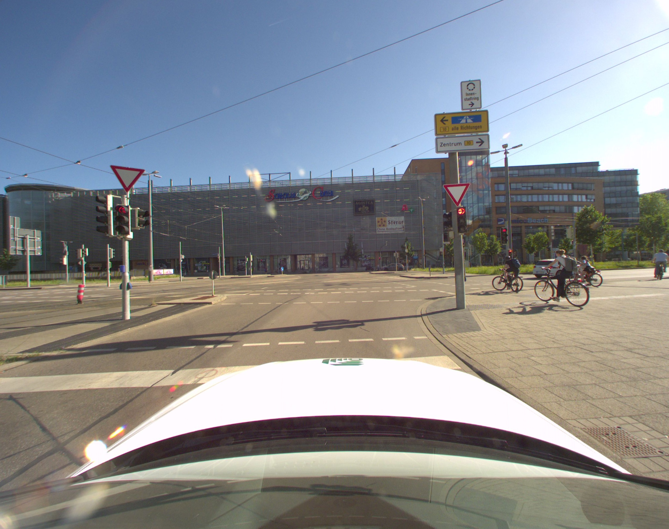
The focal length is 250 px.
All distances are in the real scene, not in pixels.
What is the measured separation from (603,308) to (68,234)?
103538 millimetres

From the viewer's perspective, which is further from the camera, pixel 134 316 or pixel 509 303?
pixel 509 303

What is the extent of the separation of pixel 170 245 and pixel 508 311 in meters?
76.2

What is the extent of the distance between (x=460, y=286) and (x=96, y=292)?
2354 centimetres

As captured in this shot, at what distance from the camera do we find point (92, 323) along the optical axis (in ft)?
21.6

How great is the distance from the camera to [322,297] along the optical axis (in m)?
11.4

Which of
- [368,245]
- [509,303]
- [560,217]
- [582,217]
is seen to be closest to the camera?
[509,303]

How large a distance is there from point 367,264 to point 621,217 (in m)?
77.3

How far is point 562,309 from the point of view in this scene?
6.92m

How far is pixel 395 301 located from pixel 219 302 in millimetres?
7113

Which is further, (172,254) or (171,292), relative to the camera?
(172,254)

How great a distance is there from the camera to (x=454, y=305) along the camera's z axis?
843 centimetres

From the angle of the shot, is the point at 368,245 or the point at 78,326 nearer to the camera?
the point at 78,326

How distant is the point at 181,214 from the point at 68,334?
7131 centimetres

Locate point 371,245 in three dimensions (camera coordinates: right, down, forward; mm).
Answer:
(8139, -4277, 62281)

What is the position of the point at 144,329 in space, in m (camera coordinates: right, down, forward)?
(-4.68, 1.57, 6.01)

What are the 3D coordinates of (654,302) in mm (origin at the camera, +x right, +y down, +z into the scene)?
(9160, 1122, 7280)

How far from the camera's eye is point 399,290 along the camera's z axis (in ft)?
43.9

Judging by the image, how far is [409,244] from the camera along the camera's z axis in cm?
5337

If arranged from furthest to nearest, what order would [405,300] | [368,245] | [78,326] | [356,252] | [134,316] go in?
[368,245] → [356,252] → [405,300] → [134,316] → [78,326]

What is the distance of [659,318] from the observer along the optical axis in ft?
17.7

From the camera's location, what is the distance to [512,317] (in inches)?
248

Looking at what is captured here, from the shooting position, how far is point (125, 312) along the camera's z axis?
8.21m
